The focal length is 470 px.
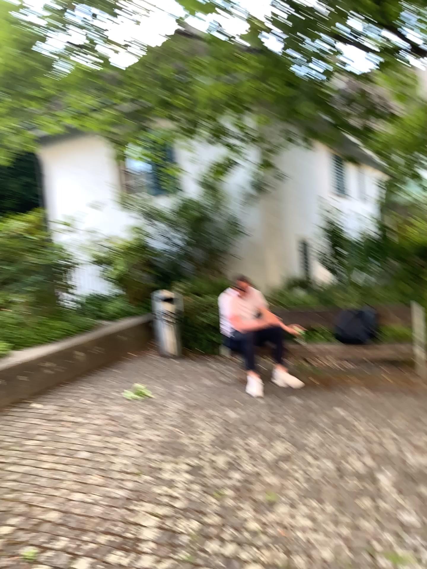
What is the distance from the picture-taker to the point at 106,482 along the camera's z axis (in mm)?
2773

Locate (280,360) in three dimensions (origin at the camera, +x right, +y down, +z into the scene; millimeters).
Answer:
(693, 837, 4836)

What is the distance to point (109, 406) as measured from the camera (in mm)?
4094

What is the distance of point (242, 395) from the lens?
413cm

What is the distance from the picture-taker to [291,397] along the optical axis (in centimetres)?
395

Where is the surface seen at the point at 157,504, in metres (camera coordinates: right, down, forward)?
(-0.29, 1.19, 2.49)

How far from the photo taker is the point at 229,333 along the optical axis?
473 centimetres

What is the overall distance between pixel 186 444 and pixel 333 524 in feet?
4.13

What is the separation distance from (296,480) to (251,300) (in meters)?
2.40

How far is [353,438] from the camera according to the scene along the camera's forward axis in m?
3.10

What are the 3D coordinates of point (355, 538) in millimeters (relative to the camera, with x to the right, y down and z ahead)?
(630, 1142, 2078)

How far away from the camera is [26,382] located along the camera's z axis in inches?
187

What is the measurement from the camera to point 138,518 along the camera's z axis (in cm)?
238

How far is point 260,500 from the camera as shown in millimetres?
2443

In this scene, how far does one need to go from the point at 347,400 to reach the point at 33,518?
95.4 inches

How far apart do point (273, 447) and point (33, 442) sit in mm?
1748
